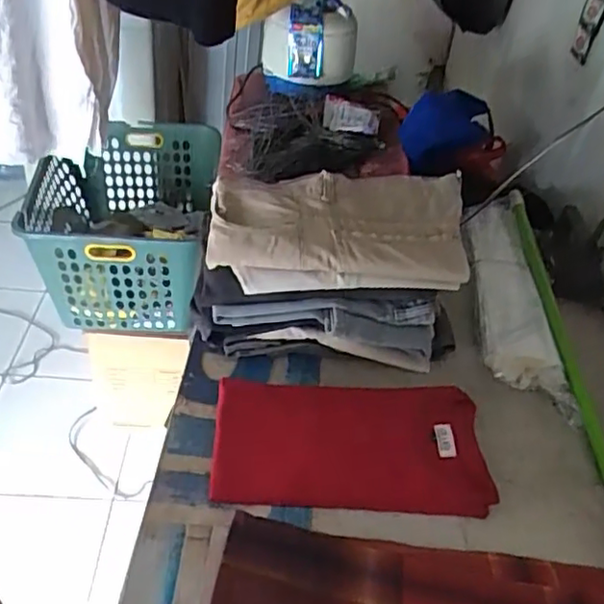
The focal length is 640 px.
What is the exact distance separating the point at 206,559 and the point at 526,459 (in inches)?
16.66

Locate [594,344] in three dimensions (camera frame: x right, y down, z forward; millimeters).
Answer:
(461, 67, 1004)

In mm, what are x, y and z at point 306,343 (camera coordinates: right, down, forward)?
(6, 58, 890)

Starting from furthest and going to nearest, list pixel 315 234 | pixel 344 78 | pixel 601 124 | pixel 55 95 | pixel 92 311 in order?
pixel 344 78 → pixel 92 311 → pixel 601 124 → pixel 55 95 → pixel 315 234

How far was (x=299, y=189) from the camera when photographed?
0.873 meters

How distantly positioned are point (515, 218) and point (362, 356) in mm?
493

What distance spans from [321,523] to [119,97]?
213.4 cm

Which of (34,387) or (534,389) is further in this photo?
(34,387)

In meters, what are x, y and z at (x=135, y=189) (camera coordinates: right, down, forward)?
(-0.477, -0.320, 1.825)

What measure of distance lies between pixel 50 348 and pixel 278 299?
1352 millimetres

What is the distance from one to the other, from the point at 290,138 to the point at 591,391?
2.633ft

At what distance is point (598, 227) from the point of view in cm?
106.3

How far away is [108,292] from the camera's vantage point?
1.429 metres

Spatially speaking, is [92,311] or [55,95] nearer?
[55,95]

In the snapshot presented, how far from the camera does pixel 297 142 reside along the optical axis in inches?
53.47

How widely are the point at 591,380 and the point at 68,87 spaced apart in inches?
33.97

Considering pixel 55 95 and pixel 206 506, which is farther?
pixel 55 95

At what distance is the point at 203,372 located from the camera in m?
0.879

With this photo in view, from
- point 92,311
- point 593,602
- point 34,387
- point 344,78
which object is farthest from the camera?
point 34,387

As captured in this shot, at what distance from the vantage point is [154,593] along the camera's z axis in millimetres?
629

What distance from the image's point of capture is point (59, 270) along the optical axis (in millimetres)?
1374

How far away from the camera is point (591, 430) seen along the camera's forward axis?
0.863 m

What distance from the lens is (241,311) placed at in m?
0.839
